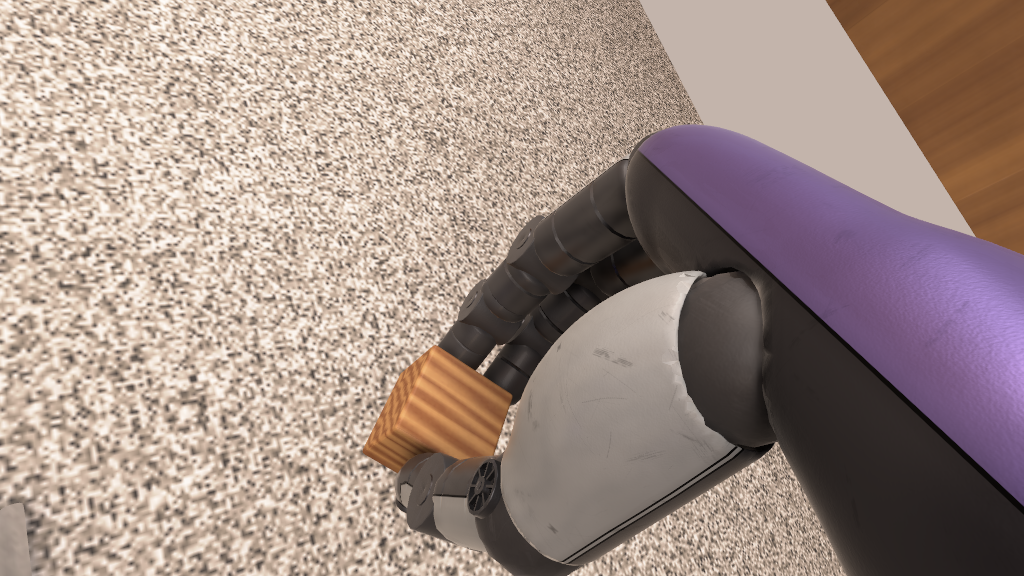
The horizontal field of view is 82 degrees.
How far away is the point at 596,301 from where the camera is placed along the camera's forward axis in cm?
29.9

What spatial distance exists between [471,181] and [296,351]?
47.5 cm

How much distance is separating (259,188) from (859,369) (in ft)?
2.718

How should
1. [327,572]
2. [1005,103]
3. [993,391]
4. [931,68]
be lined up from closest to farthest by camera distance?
[993,391] < [327,572] < [1005,103] < [931,68]

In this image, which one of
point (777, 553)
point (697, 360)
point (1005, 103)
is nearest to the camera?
point (697, 360)

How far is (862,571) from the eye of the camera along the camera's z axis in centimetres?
9.1

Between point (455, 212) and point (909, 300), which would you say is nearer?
point (909, 300)

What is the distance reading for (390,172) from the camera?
0.964 m

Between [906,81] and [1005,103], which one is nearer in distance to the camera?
[1005,103]

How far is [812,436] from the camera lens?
0.099 meters

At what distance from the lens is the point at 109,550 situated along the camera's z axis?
0.544 m

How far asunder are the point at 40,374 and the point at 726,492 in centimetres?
106.1

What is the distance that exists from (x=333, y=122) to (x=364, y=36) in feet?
0.777

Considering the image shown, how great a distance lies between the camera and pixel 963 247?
100 millimetres

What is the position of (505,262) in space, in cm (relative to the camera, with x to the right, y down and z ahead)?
(-0.3, -1.2, 28.4)

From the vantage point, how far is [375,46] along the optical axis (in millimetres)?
1080

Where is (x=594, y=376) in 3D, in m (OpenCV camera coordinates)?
(0.019, 0.020, 0.135)

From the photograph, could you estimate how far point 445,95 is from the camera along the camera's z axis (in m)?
1.140

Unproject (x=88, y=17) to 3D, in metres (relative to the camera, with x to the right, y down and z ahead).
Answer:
(-0.546, -0.349, 0.766)

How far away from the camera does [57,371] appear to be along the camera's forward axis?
58.1 cm

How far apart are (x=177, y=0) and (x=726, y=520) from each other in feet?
4.049

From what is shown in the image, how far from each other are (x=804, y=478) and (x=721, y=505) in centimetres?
110.7

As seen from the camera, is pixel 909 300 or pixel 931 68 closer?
pixel 909 300
